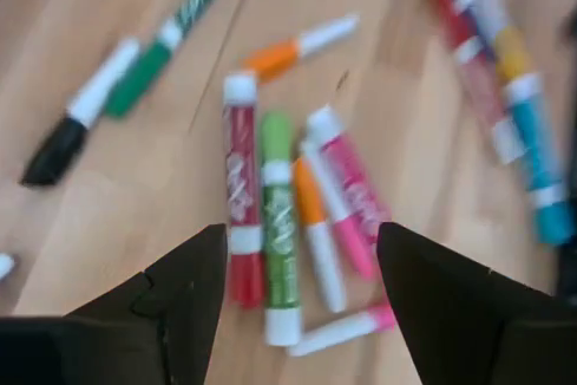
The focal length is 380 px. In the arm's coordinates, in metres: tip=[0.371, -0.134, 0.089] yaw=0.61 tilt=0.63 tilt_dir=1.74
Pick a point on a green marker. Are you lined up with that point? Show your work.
Green marker: at (277, 214)
Where the gripper would land if it went straight down: (239, 249)
Offset right in the picture ≈ 0.020 m
Offset up in the picture ≈ 0.018 m
Picture right, in the arm's axes = (cos(yaw), sin(yaw)) = (cos(0.61), sin(0.61)) = (0.820, 0.573)
Picture up, in the arm's axes = (-sin(yaw), cos(yaw)) = (-0.573, 0.820)
Move = offset right × picture right + offset up × picture up = 0.020 × (0.820, 0.573) + 0.018 × (-0.573, 0.820) = (0.006, 0.026) m
Target = tip + move = (0.371, -0.134) + (0.006, 0.026) = (0.377, -0.108) m
Distance to move = √(0.006² + 0.026²) = 0.027 m
Lined up (within 0.02 m)? 0.027 ≥ 0.02, so no
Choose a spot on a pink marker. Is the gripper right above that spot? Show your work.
Pink marker: at (352, 184)
Where the gripper would land if it went straight down: (239, 249)
Offset right in the picture ≈ 0.065 m
Offset up in the picture ≈ 0.037 m
Picture right, in the arm's axes = (cos(yaw), sin(yaw)) = (cos(0.61), sin(0.61)) = (0.820, 0.573)
Picture up, in the arm's axes = (-sin(yaw), cos(yaw)) = (-0.573, 0.820)
Move = offset right × picture right + offset up × picture up = 0.065 × (0.820, 0.573) + 0.037 × (-0.573, 0.820) = (0.032, 0.068) m
Target = tip + move = (0.371, -0.134) + (0.032, 0.068) = (0.403, -0.066) m
Distance to move = √(0.032² + 0.068²) = 0.075 m
Lined up (within 0.02 m)? 0.075 ≥ 0.02, so no
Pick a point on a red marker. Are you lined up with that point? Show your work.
Red marker: at (242, 184)
Where the gripper would land if it went straight down: (239, 249)
Offset right in the picture ≈ 0.001 m
Offset up in the picture ≈ 0.033 m
Picture right, in the arm's axes = (cos(yaw), sin(yaw)) = (cos(0.61), sin(0.61)) = (0.820, 0.573)
Picture up, in the arm's axes = (-sin(yaw), cos(yaw)) = (-0.573, 0.820)
Move = offset right × picture right + offset up × picture up = 0.001 × (0.820, 0.573) + 0.033 × (-0.573, 0.820) = (-0.018, 0.028) m
Target = tip + move = (0.371, -0.134) + (-0.018, 0.028) = (0.353, -0.106) m
Distance to move = √((-0.018)² + 0.028²) = 0.033 m
Lined up (within 0.02 m)? 0.033 ≥ 0.02, so no
